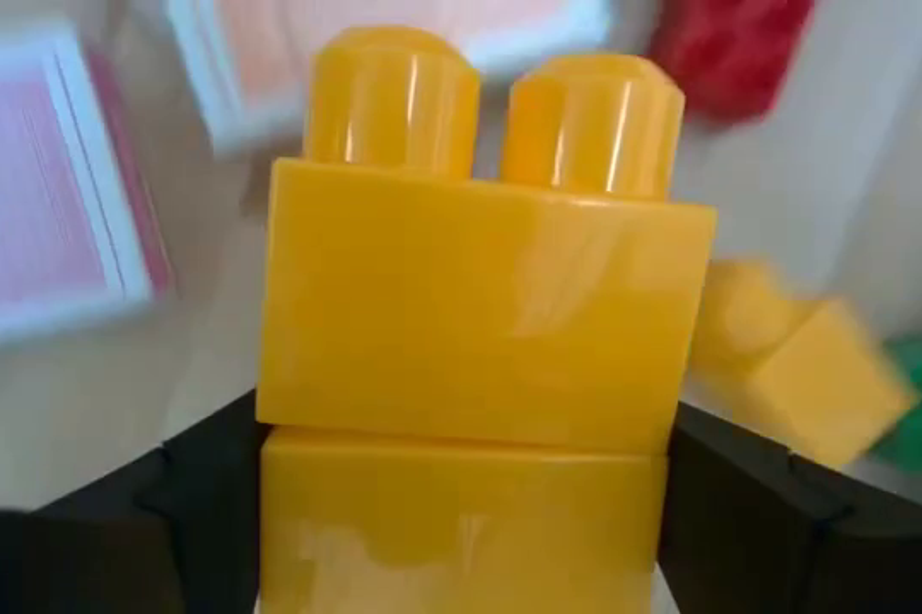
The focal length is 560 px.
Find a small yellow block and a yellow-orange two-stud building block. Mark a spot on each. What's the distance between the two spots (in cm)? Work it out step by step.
Small yellow block: at (417, 527), depth ≈ 7.9 cm
Yellow-orange two-stud building block: at (482, 301), depth ≈ 7.6 cm
Gap in the image plane ≈ 3.3 cm
Depth gap = 7.9 - 7.6 = 0.3 cm
Total distance = √(gap in the image plane² + depth gap²) = √(3.3² + 0.3²) = 3.3 cm
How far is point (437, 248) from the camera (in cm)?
7.6
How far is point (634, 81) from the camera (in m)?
0.078
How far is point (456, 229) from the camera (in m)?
0.076
